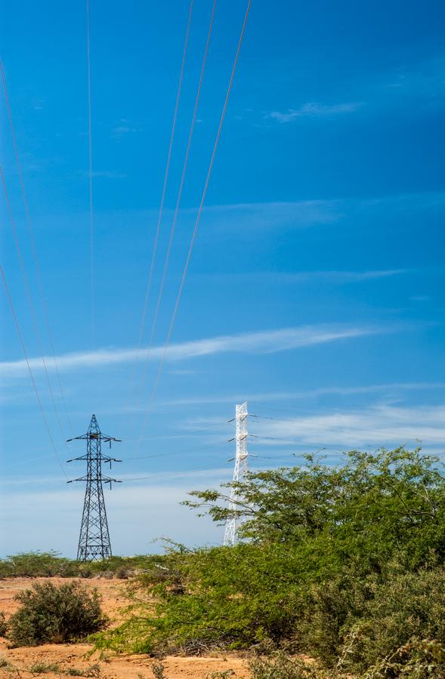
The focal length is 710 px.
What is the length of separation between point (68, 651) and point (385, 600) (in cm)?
1203

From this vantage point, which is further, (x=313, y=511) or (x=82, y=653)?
(x=313, y=511)

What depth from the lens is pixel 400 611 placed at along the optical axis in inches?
480

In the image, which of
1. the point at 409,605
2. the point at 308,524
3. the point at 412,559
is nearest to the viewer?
the point at 409,605

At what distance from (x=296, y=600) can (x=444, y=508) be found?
197 inches

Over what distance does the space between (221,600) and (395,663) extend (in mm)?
7984

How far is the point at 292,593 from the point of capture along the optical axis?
1683 centimetres

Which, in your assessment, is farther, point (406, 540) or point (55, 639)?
point (55, 639)

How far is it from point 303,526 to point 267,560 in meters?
5.24

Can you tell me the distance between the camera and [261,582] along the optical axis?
1802 cm

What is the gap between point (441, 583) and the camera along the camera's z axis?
12922 millimetres

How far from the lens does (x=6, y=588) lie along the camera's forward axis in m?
44.7

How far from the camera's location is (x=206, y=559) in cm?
2225

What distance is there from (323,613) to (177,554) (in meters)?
11.4

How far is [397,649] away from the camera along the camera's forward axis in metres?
11.4

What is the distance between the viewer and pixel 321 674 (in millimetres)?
12289

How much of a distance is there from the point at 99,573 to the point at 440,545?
138 feet

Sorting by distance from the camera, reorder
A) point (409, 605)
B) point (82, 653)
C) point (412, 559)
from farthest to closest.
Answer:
point (82, 653), point (412, 559), point (409, 605)

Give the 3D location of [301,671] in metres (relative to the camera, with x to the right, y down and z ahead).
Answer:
(1.33, 5.58, 11.83)

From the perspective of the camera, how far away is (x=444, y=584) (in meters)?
12.9

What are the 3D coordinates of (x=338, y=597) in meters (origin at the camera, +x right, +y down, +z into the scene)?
(2.45, 5.49, 14.96)

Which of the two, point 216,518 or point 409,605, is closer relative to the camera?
point 409,605

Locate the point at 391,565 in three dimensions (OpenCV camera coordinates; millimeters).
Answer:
(3699, 4945, 15422)
